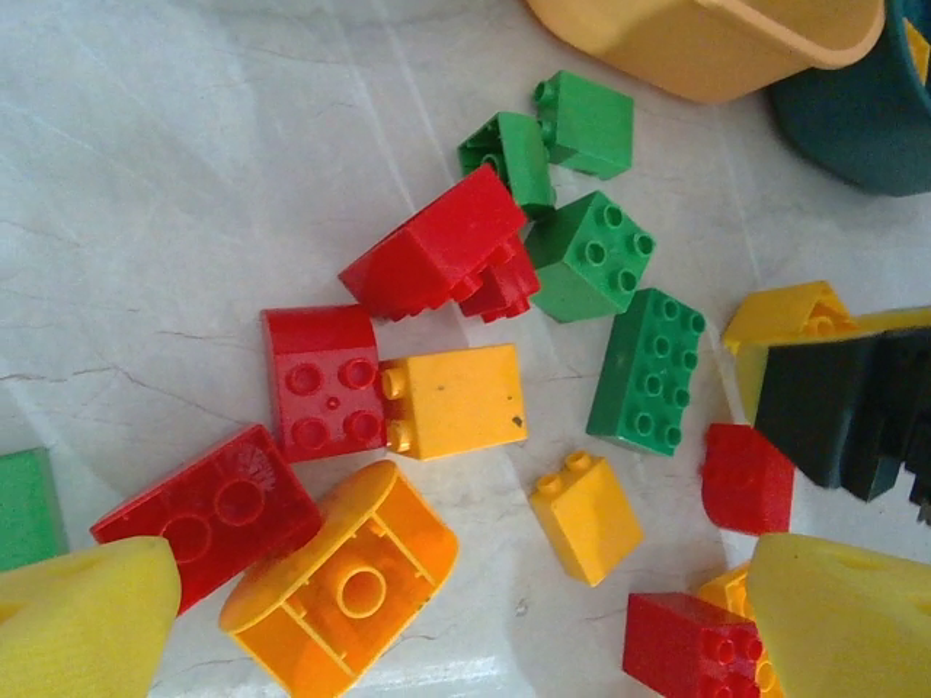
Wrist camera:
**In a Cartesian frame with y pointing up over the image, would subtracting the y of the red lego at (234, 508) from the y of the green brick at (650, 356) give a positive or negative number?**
Positive.

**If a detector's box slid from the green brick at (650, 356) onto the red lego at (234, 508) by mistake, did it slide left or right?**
Left.

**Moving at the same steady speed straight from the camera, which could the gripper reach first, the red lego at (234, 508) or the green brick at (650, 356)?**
The red lego.

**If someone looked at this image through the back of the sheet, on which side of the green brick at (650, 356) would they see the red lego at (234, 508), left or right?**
Right.

